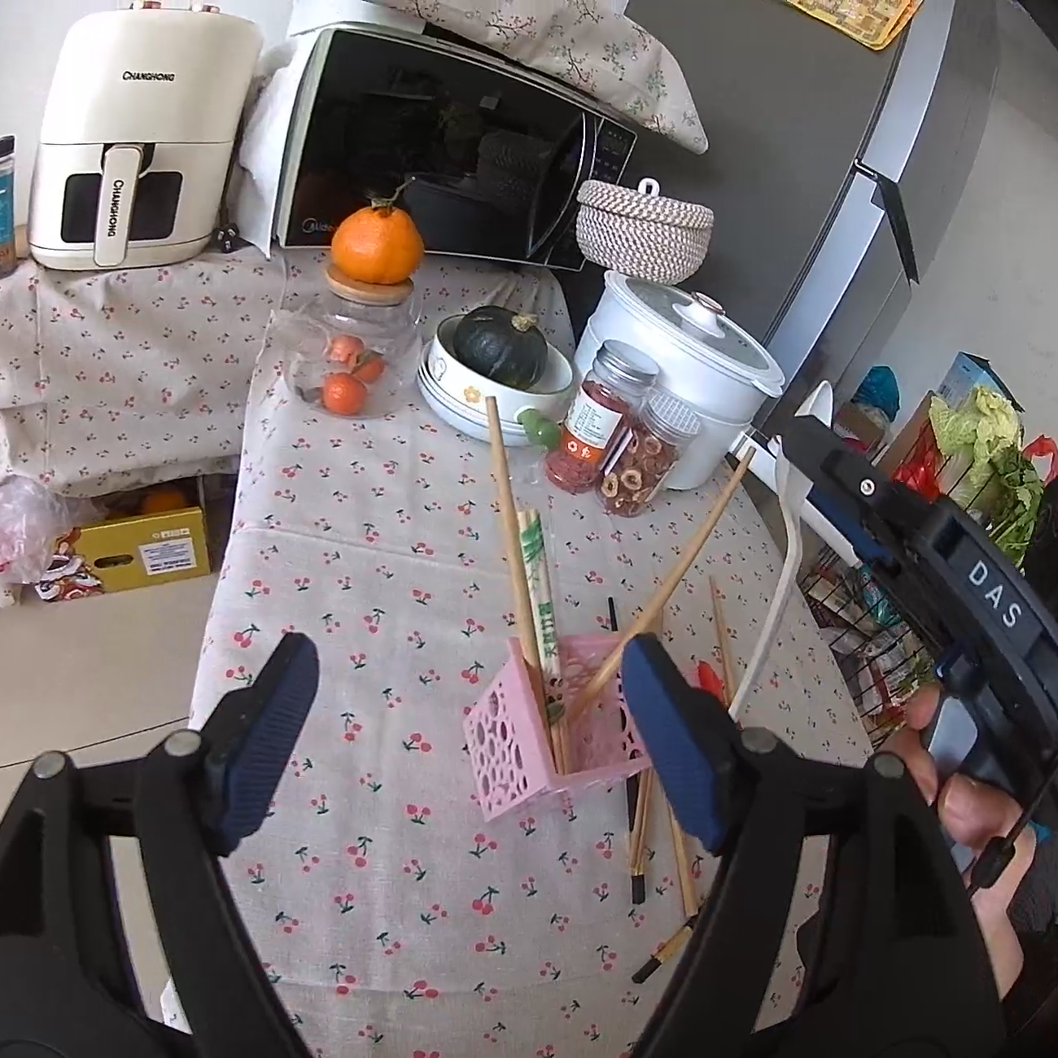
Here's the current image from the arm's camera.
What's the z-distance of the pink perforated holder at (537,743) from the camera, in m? approx. 0.195 meters
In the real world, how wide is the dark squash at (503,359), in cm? approx. 9.5 centimeters
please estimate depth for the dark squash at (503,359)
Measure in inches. approx. 18.0 inches
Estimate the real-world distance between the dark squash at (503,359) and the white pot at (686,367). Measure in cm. approx. 17.5 centimeters
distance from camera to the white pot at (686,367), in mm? approx. 424 millimeters
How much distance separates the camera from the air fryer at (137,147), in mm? approx. 269 millimeters
